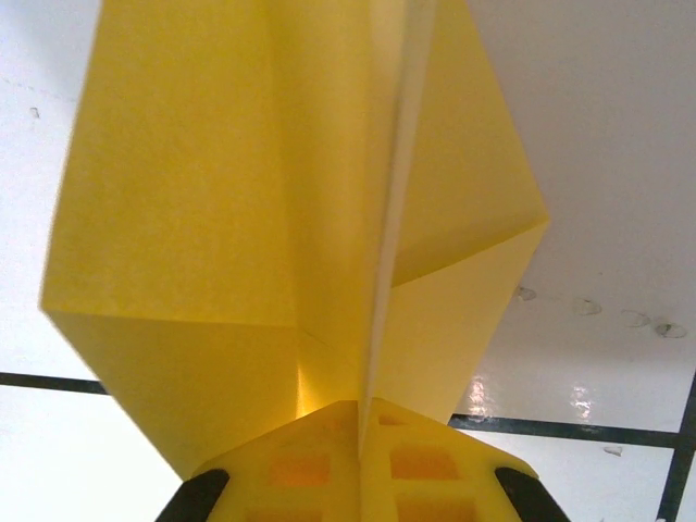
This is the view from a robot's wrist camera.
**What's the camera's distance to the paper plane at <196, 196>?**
76 millimetres

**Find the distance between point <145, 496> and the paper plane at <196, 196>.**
95 millimetres

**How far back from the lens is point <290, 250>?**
83 millimetres

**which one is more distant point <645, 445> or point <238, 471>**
point <645, 445>

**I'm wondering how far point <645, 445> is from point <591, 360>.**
24 millimetres

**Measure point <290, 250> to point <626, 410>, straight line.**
78 millimetres

